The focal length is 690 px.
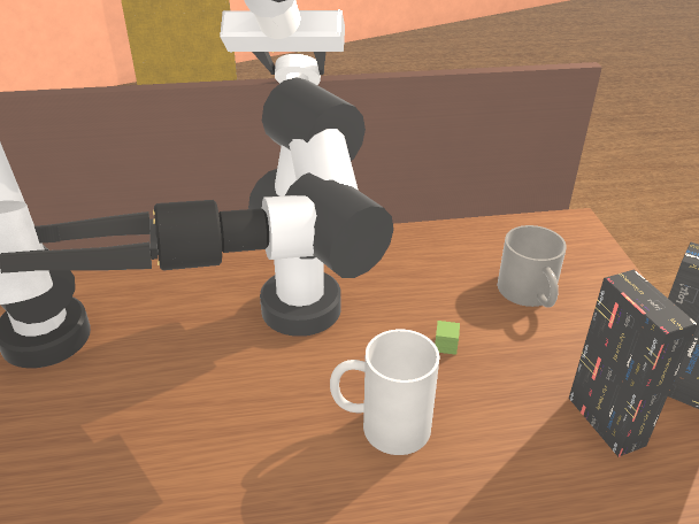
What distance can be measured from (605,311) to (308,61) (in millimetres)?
520

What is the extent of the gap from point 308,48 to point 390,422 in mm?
478

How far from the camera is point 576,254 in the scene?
1012mm

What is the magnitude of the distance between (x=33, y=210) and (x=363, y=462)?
0.668m

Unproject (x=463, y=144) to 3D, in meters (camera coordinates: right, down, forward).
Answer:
(0.184, -0.190, 1.104)

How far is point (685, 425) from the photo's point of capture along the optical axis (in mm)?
761

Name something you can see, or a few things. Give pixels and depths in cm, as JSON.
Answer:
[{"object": "cube", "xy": [447, 337], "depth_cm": 83.3}, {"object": "box", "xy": [629, 360], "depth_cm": 67.4}]

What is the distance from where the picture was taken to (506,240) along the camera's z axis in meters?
0.906

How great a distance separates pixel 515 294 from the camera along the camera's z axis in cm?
91.7

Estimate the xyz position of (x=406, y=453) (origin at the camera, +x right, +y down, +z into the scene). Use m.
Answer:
(0.060, 0.203, 0.730)

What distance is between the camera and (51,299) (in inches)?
31.26

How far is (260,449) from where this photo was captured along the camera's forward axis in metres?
0.736

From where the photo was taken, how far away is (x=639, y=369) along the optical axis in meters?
0.662

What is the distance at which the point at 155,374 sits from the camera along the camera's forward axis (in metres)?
0.822

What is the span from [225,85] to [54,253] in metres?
0.483
